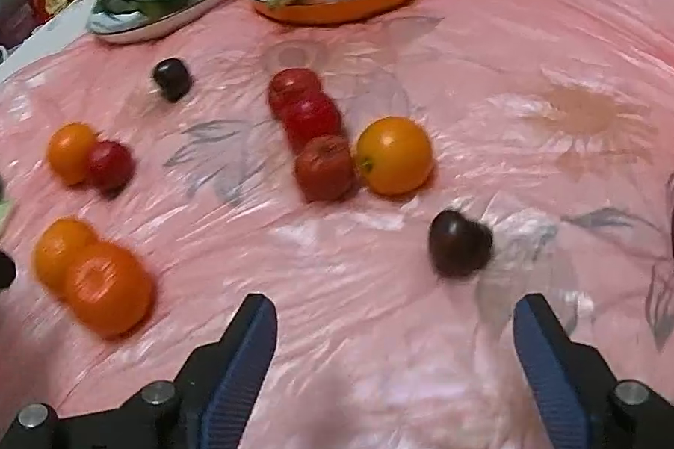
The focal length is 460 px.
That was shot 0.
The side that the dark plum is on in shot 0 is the right.
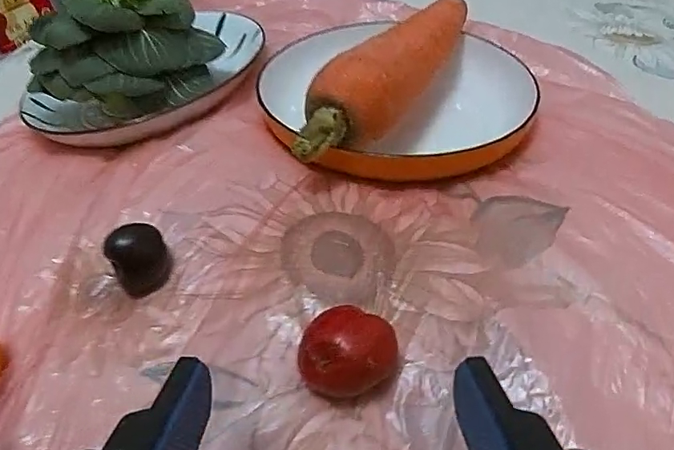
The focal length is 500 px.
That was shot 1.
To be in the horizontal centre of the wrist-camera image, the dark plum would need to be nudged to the right.
